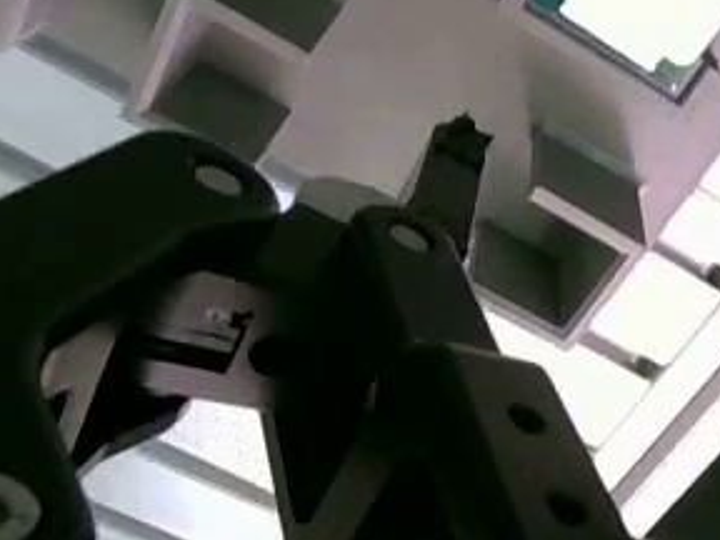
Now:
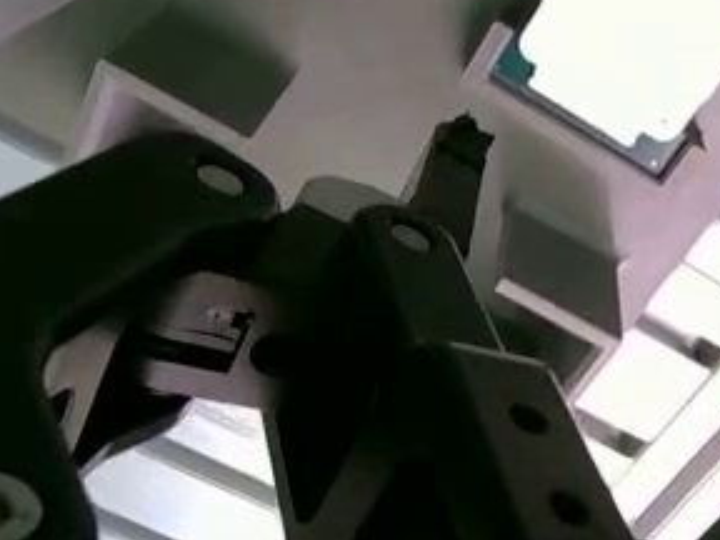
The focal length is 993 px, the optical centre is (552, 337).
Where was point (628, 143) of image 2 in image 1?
[650, 68]
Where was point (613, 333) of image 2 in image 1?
[638, 242]
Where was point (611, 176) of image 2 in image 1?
[633, 100]
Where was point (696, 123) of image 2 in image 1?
[712, 50]
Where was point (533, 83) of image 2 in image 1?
[564, 10]
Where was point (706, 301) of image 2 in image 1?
[719, 226]
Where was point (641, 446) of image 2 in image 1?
[657, 370]
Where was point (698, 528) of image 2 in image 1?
[711, 450]
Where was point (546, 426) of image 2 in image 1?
on the gripper
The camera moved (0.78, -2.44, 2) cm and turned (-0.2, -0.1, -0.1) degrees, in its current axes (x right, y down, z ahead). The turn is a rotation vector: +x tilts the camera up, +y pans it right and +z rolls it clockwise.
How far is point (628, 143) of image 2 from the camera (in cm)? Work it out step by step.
Match in image 1: (650, 68)
Lens distortion: small
Without the rotation = (650, 68) rotated by (0.2, 0.1, 0.1) degrees = (652, 64)
Shift in y = 64 − 143 = -79 px
Pixels from centre = 64 − 337 = -273 px
Depth = (focal length × move down − pixels from centre × move ahead) / shift = (993 × (-2.44) − (-273) × 2) / (-79) = (-2422.92 − (-546)) / (-79) = -1876.92 / (-79) = 23.8 cm
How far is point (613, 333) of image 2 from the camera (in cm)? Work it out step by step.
Match in image 1: (638, 242)
Lens distortion: small
Without the rotation = (638, 242) rotated by (0.2, 0.1, 0.1) degrees = (640, 239)
Shift in y = 239 − 333 = -94 px
Pixels from centre = 239 − 337 = -98 px
Depth = (focal length × move down − pixels from centre × move ahead) / shift = (993 × (-2.44) − (-98) × 2) / (-94) = (-2422.92 − (-196)) / (-94) = -2226.92 / (-94) = 23.7 cm
